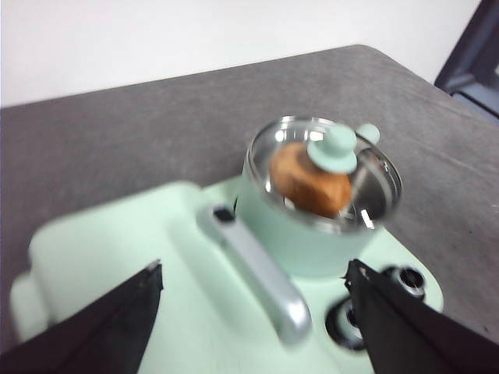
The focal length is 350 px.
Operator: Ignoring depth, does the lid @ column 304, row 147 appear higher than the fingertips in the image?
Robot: Yes
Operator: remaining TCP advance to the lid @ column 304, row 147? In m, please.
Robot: 0.251 metres
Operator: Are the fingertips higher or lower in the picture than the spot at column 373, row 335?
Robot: Higher
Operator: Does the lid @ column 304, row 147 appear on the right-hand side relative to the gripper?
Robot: Yes
